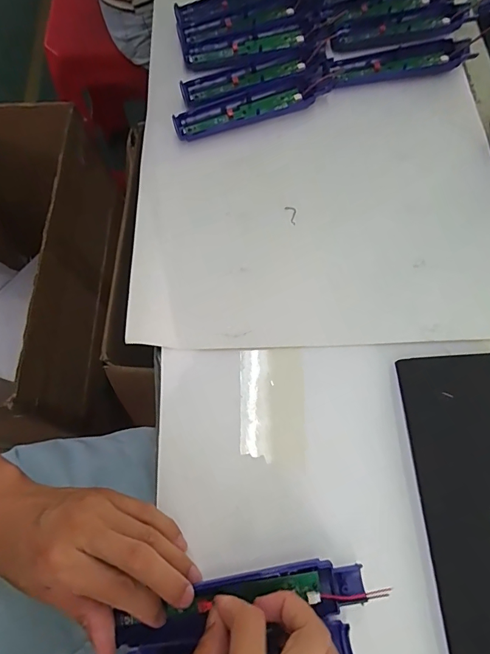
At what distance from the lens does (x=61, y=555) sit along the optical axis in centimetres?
25.2

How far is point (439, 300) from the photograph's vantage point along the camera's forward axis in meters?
0.382

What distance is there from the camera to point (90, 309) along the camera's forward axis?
815 millimetres

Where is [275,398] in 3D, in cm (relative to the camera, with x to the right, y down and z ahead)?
(2.7, 6.3, 36.3)

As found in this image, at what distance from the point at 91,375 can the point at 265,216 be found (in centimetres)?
54.0

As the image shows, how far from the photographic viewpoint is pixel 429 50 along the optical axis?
50.8 centimetres

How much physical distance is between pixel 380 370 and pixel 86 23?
1023 millimetres

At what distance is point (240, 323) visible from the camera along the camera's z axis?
374 millimetres

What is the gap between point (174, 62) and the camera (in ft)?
1.634

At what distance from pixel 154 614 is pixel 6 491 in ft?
0.446

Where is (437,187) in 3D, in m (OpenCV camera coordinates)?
(0.197, -0.142, 0.428)

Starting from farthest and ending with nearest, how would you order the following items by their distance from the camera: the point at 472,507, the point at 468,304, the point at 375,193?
the point at 375,193 → the point at 468,304 → the point at 472,507

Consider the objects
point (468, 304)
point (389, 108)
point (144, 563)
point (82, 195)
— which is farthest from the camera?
point (82, 195)

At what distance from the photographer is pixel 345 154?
442 mm

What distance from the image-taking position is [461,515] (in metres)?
0.314

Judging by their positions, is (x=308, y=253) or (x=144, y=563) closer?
(x=144, y=563)

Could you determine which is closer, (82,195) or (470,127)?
(470,127)

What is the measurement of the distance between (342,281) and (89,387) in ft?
1.927

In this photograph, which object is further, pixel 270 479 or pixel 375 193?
pixel 375 193

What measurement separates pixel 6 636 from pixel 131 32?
1002 millimetres

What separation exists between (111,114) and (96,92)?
0.069 meters

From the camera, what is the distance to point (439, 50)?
50.5 centimetres

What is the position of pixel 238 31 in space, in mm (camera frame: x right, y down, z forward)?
(-7, -355, 519)
